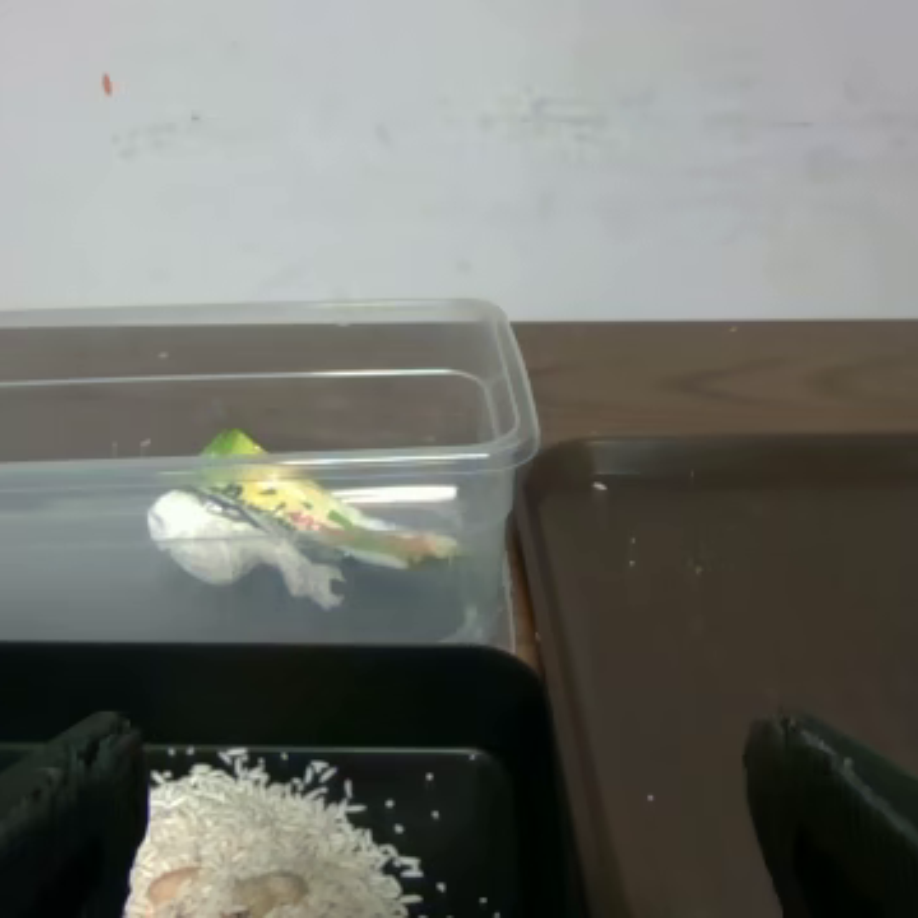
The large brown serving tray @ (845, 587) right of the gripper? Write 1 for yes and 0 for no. 1
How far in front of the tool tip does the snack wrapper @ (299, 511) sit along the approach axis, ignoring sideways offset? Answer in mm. 171 mm forward.
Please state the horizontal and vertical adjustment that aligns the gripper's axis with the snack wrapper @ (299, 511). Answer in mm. The in-plane displacement from the gripper axis to the snack wrapper @ (299, 511) amounts to 47 mm to the left and 65 mm down.
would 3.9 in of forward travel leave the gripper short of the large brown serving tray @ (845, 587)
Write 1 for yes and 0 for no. 1
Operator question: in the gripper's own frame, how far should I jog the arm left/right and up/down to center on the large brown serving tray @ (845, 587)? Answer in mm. Move 175 mm to the right and 135 mm down.
